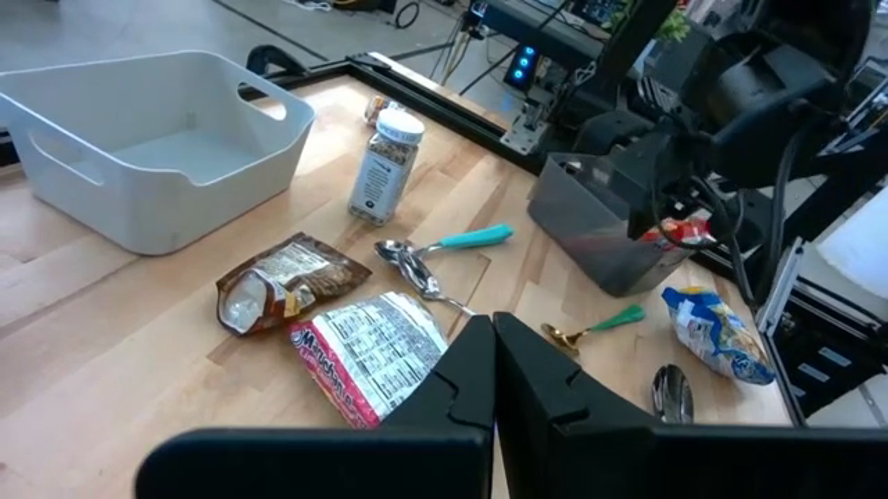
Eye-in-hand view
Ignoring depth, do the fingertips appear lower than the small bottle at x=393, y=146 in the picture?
Yes.
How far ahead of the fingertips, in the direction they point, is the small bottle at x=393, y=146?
32.3 cm.
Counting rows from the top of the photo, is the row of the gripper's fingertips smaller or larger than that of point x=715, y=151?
Larger.
